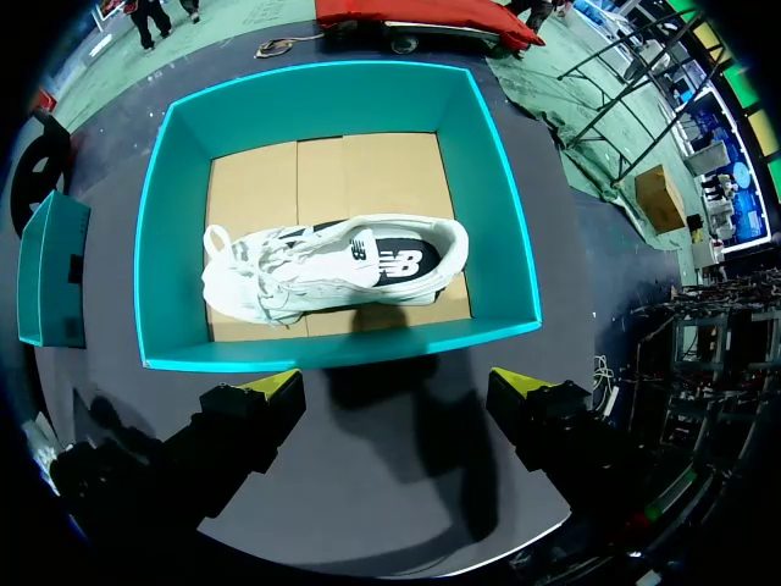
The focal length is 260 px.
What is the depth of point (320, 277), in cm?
22.3
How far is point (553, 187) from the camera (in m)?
0.399
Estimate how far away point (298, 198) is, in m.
0.313
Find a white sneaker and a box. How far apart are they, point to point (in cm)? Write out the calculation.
White sneaker: at (272, 275), depth: about 22.2 cm
Box: at (281, 109), depth: about 24.8 cm
Offset in the image plane: about 21.2 cm
Depth offset = 24.8 - 22.2 = 2.6 cm
Total distance = sqrt(offset in the image plane^2 + depth offset^2) = sqrt(21.2^2 + 2.6^2) = 21.4 cm
